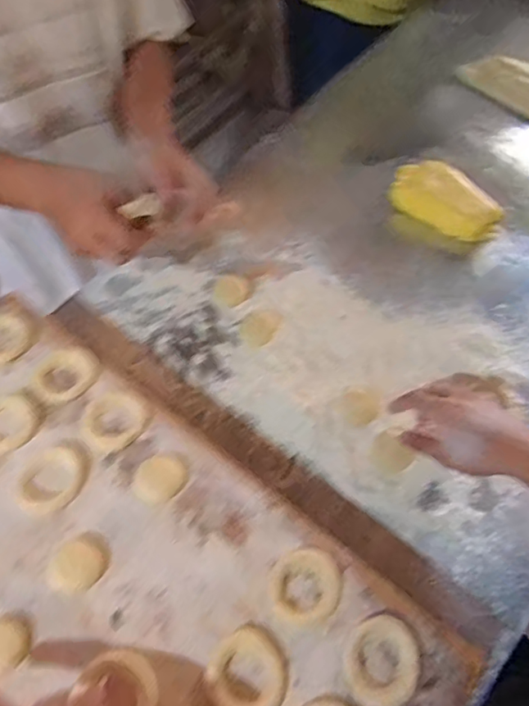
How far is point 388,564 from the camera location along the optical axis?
0.553m

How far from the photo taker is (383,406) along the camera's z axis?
2.036 ft

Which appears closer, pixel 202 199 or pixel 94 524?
pixel 94 524

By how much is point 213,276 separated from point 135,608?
0.418m

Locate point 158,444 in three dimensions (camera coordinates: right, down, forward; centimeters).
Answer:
(-10.6, 9.1, 53.7)

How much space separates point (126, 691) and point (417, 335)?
0.489m

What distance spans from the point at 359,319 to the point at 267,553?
1.054 feet

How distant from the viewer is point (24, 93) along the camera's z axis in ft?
2.171

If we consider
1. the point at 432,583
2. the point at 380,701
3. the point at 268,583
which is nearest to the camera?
the point at 380,701

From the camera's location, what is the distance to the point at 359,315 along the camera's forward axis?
68.9 centimetres

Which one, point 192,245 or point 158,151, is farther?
point 192,245

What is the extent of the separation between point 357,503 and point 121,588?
25.4 centimetres

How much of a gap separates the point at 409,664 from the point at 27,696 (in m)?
0.306

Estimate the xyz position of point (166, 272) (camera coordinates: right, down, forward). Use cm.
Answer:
(-13.3, -10.9, 73.3)

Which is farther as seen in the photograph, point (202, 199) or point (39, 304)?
point (39, 304)

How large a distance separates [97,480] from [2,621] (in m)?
0.137

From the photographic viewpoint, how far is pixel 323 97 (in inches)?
41.20

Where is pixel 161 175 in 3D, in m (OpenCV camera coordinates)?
(-0.117, -0.202, 0.618)

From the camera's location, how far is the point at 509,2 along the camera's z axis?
1.144 m

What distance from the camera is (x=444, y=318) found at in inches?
27.31

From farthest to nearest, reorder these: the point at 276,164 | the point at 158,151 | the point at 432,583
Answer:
the point at 276,164 → the point at 158,151 → the point at 432,583

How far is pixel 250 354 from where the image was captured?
66.9 cm

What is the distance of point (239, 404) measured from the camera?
63.7 centimetres
